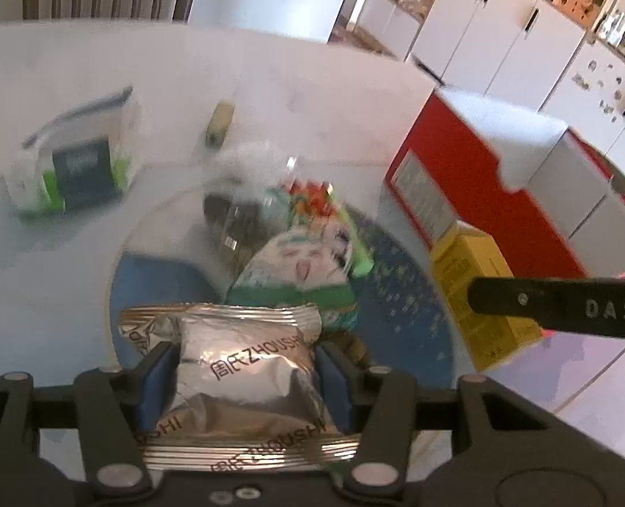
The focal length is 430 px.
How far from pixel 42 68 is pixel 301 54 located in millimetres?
341

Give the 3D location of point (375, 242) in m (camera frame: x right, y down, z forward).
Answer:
(0.052, -0.009, 0.357)

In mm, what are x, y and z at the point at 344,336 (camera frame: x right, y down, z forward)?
(20, 50, 262)

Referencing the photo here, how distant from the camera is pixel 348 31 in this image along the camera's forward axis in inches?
115.63

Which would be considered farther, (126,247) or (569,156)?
(569,156)

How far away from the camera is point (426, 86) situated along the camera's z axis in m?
0.65

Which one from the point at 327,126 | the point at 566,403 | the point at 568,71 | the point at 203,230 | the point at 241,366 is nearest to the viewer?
the point at 241,366

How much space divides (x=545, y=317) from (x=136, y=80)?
16.14 inches

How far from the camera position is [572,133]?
1.573 feet

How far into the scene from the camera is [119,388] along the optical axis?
0.312 ft

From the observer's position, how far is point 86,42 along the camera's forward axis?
405 millimetres

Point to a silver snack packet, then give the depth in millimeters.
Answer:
(244, 376), 135 millimeters

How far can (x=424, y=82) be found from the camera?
657 mm

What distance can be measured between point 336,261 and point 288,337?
0.14 metres

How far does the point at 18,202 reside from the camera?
236mm

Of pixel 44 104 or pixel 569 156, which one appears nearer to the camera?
pixel 44 104

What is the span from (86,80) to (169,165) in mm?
152

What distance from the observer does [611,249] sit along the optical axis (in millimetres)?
449
